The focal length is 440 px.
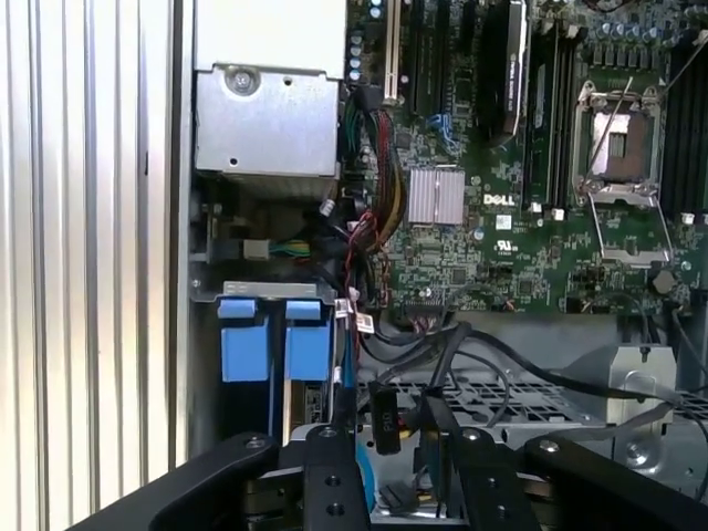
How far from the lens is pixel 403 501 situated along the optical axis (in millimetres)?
265

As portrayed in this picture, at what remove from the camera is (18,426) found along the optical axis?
34.0 centimetres

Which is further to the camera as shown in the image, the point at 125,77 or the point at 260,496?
the point at 125,77

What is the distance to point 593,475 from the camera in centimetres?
9.8

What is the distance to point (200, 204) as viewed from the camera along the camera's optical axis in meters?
0.213

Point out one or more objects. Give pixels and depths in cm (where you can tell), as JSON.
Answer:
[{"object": "disk", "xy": [306, 337], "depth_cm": 21.1}, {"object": "black wires", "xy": [511, 355]}]

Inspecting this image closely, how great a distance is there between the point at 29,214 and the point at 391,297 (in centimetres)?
28.7

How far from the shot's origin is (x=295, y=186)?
0.235 metres

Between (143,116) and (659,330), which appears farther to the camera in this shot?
(659,330)

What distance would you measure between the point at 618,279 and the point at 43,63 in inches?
19.45

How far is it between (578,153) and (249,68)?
286 millimetres

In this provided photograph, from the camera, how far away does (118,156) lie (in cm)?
33.9

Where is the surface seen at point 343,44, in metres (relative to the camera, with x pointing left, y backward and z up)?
(0.004, -0.196, 0.102)

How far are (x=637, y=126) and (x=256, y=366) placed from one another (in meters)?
0.366

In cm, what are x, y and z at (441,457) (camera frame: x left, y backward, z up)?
(-2.4, -11.9, -5.1)

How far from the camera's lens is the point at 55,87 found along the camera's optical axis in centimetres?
33.0

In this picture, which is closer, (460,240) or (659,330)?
(460,240)

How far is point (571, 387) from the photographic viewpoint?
0.315 m
